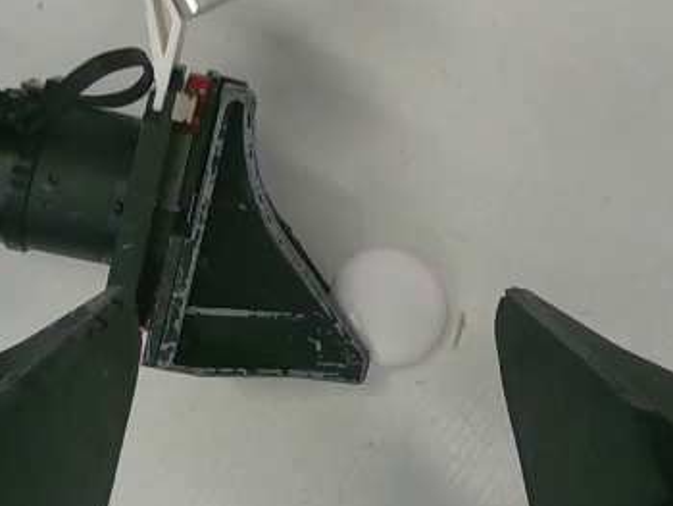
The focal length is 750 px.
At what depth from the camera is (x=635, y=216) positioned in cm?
31.4

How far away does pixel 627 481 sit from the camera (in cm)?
8.9

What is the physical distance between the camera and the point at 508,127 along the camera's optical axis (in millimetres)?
341

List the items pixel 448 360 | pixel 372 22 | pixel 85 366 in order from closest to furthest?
pixel 85 366
pixel 448 360
pixel 372 22

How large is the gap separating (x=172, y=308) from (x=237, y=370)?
0.123 feet

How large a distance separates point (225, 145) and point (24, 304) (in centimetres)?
19.1

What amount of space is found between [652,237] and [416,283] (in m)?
0.099

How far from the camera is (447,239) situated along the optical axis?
33.2cm

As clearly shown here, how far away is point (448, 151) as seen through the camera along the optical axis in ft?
1.131

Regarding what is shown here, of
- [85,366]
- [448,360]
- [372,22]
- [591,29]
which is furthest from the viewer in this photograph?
[372,22]

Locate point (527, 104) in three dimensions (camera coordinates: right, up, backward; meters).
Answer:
(0.088, 0.068, -0.342)

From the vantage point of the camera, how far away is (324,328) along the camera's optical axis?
0.286 metres

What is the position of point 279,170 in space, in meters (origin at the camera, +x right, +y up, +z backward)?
(-0.028, 0.041, -0.365)

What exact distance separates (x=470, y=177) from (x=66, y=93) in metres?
0.177

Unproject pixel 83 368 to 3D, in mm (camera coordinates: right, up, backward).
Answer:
(-39, -18, -116)

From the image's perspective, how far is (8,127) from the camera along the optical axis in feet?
0.800

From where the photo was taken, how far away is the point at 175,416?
34.1 cm

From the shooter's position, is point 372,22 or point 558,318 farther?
point 372,22

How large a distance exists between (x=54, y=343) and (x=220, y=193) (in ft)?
0.481

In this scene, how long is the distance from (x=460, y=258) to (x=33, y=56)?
28.0 centimetres

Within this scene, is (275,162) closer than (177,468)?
No

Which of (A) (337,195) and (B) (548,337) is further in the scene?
(A) (337,195)

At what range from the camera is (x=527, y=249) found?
1.057 ft
